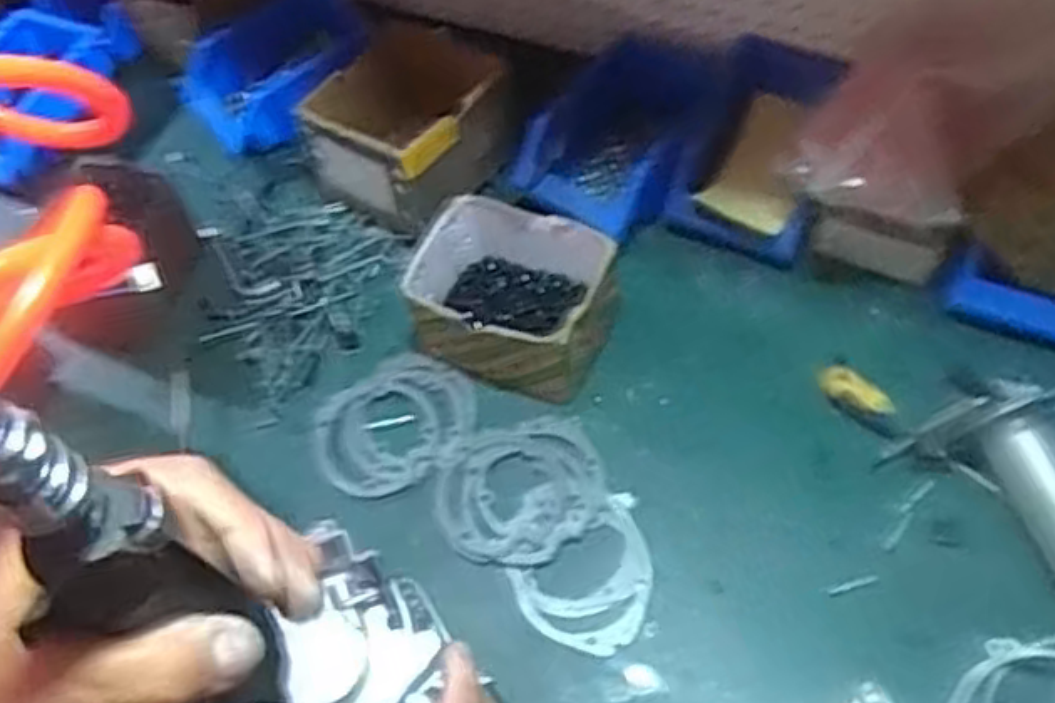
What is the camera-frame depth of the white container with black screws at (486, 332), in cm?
85.1
